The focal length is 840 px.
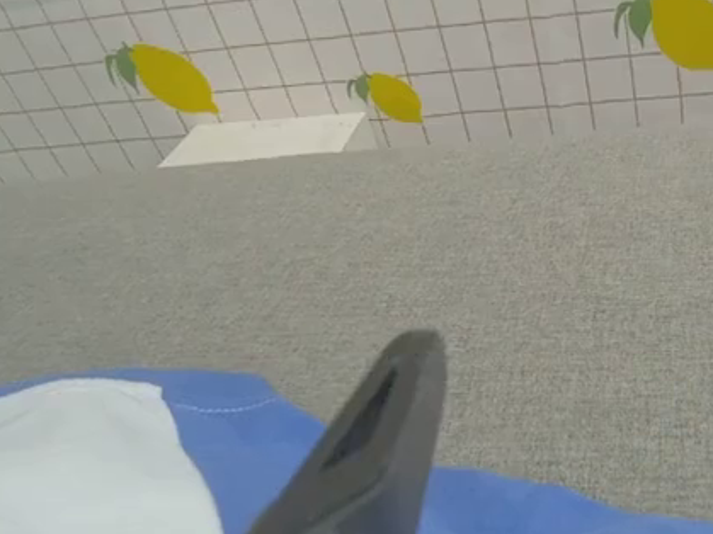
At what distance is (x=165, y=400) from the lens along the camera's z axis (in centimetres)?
27.6

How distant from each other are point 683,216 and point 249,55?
773 mm

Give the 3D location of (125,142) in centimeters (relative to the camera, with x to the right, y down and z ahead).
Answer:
(-27.5, -15.4, 115.3)

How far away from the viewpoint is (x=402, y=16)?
2.977 feet

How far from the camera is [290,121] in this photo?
104.1 cm

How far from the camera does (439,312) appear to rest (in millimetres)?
295

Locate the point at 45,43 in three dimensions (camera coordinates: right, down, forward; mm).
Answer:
(-346, -257, 1093)

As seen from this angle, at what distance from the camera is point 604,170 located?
354 mm

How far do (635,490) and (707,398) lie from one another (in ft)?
0.124

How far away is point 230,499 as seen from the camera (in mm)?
220

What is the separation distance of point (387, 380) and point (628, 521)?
0.125 metres

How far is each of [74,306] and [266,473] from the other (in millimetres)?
170

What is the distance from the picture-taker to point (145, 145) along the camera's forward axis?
44.73 inches

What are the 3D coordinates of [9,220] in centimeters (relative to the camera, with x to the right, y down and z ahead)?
(-16.5, -2.2, 47.0)

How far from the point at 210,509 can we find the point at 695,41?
0.756 m

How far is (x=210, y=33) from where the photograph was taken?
1003 mm

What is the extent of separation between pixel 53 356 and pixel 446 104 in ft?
2.241

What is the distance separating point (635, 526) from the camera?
0.179 meters
